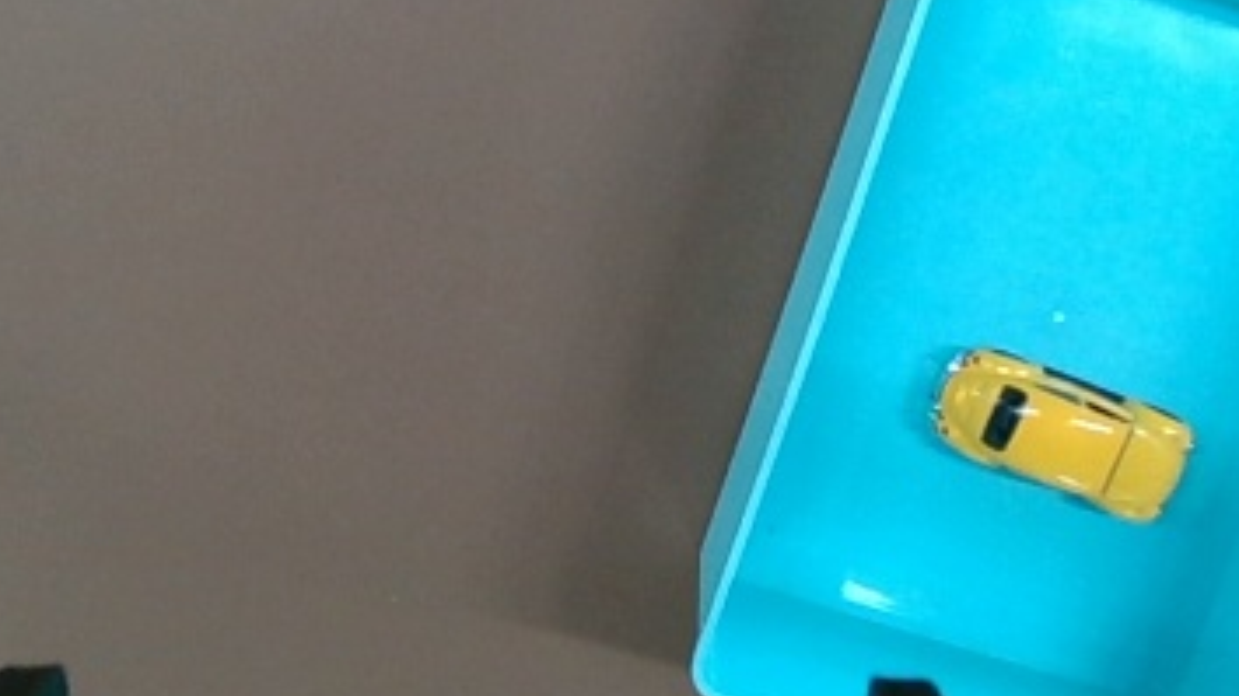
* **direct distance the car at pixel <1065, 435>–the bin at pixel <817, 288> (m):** 0.14
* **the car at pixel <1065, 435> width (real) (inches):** 2
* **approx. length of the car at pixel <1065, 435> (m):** 0.10
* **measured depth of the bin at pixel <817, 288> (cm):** 48
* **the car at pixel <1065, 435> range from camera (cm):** 54
